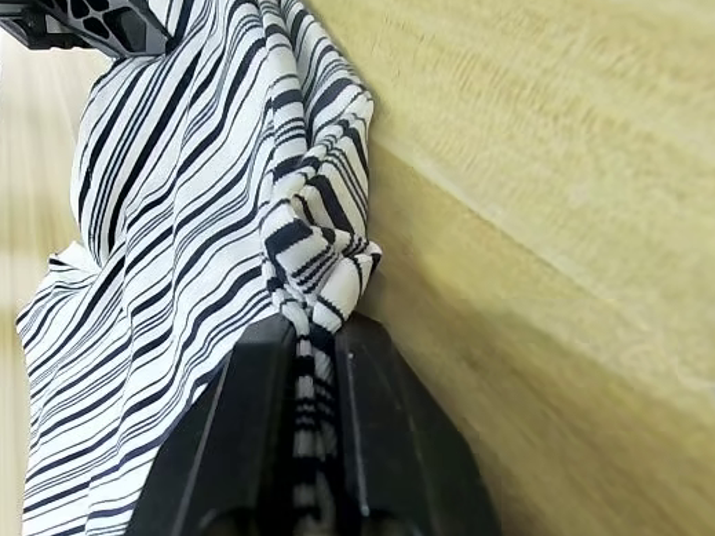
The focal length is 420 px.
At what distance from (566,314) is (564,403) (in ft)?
0.046

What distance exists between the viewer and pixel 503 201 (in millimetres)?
81

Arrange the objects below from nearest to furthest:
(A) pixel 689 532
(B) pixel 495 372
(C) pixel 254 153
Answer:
(A) pixel 689 532, (B) pixel 495 372, (C) pixel 254 153

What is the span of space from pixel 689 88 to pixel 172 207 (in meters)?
0.147

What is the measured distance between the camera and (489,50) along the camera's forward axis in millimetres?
89

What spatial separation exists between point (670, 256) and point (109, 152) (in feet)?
0.714

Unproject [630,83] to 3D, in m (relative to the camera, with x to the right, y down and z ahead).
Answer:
(0.042, -0.028, 0.070)

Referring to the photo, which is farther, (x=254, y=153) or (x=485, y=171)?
(x=254, y=153)

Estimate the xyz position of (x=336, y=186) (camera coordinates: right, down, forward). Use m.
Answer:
(-0.005, -0.018, 0.093)

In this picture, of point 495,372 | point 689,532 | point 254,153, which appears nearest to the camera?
point 689,532

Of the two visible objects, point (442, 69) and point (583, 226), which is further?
point (442, 69)

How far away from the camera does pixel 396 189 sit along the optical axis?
0.317ft

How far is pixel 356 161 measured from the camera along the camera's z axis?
96 mm

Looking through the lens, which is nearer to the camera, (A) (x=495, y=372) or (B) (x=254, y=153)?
(A) (x=495, y=372)

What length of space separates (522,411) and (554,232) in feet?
0.101

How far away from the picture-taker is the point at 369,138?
3.89 inches

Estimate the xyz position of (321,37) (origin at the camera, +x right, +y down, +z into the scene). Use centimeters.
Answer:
(-1.0, -6.1, 11.6)

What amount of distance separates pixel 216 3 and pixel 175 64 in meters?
0.033

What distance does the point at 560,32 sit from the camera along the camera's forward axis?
0.261 feet

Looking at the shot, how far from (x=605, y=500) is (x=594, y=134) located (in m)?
0.056

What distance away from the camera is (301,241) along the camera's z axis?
0.278 ft

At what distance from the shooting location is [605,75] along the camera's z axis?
7.3 centimetres

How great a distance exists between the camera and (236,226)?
12.2 cm
